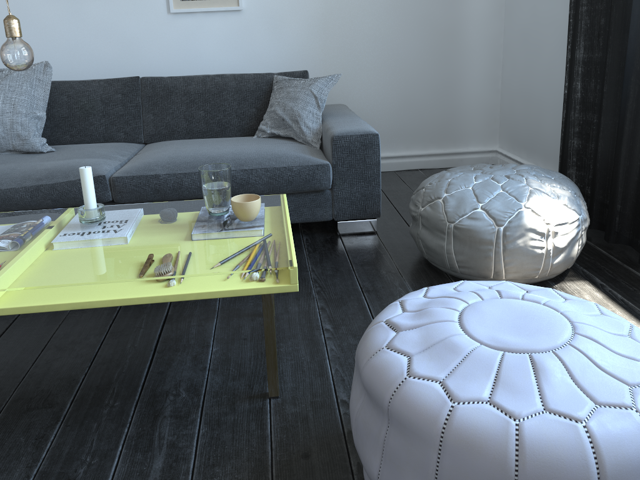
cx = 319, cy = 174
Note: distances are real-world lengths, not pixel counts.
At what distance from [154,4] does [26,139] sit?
1.13m

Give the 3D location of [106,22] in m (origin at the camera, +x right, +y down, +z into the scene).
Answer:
(-1.28, -0.91, 3.30)

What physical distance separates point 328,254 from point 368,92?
152cm

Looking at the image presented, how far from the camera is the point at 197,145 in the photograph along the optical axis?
280cm

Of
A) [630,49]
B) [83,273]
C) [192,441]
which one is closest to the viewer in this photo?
[192,441]

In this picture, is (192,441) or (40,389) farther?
(40,389)

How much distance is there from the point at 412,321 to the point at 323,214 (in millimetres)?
1444

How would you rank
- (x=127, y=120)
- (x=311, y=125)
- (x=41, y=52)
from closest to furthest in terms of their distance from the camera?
(x=311, y=125) < (x=127, y=120) < (x=41, y=52)

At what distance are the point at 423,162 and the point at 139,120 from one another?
6.00 ft

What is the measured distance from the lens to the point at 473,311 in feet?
3.54

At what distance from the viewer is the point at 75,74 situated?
132 inches

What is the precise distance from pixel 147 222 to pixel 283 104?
8.44m

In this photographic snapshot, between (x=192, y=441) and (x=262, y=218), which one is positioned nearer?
(x=192, y=441)

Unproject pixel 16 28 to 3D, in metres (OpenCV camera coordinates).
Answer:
(-0.73, -0.35, 1.33)

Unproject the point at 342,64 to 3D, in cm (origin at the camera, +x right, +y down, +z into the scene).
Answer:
(14, -70, 351)

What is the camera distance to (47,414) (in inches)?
55.7

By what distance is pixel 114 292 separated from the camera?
50.5 inches

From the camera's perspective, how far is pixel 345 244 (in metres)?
2.47

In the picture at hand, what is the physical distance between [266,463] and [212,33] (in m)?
2.68

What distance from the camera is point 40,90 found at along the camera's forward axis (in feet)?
9.36

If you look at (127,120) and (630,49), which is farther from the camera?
(127,120)

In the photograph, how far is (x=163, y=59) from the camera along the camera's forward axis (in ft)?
11.1

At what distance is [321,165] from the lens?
2438 millimetres
